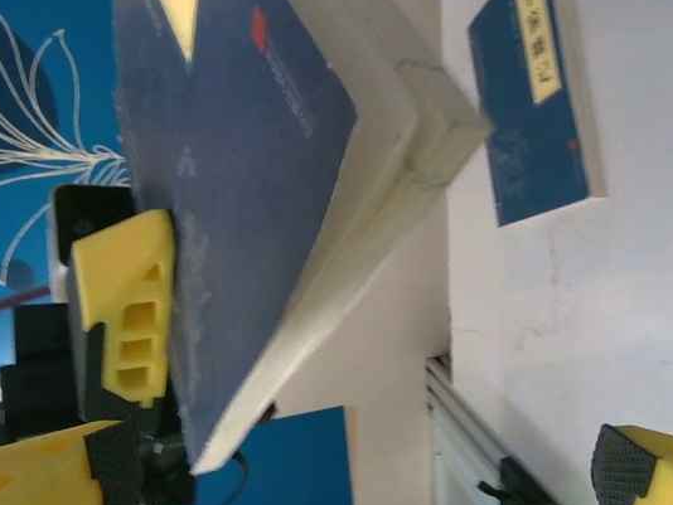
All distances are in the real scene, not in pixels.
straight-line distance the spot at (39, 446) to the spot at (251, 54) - 7.6 cm
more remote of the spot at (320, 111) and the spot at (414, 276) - the spot at (414, 276)
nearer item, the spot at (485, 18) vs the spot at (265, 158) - the spot at (265, 158)
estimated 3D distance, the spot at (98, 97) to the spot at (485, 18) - 39.6 cm
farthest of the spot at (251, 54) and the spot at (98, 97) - the spot at (98, 97)
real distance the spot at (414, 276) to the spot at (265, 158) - 56.8 cm
